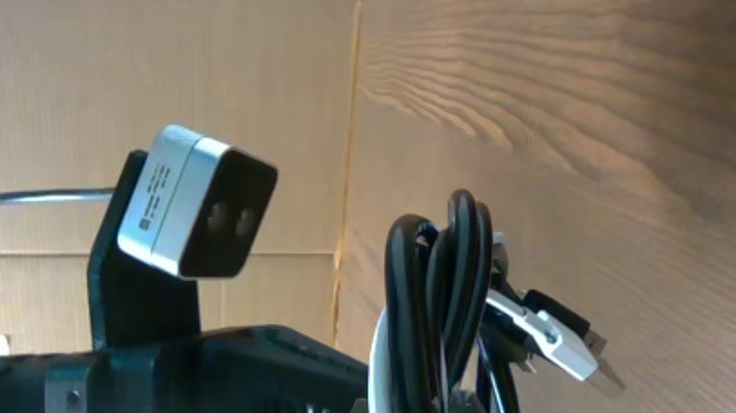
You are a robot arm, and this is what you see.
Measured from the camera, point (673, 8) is 0.247 meters away.
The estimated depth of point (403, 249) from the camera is 0.102 meters.
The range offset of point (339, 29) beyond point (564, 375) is 0.539 meters.
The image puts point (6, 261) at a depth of 0.837 meters.
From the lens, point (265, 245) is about 0.907 meters away.
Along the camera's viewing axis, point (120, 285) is 0.174 meters out.
